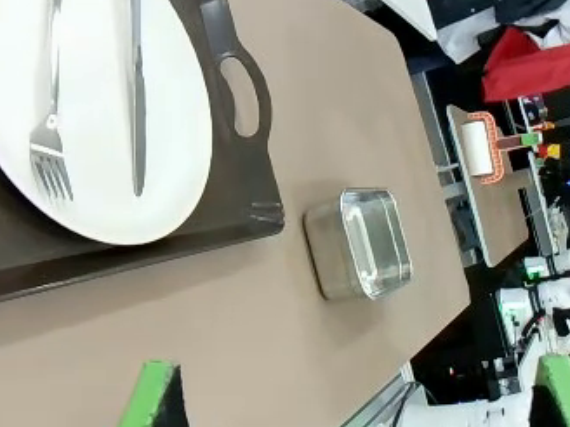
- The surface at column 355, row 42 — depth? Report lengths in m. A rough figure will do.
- about 1.04m
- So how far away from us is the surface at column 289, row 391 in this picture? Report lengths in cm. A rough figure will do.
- about 59cm
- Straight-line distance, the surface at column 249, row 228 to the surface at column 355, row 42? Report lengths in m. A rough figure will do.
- about 0.57m
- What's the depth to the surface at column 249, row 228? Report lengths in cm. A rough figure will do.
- about 58cm
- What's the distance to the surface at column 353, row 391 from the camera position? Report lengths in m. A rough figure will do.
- about 0.70m
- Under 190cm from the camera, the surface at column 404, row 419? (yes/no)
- yes
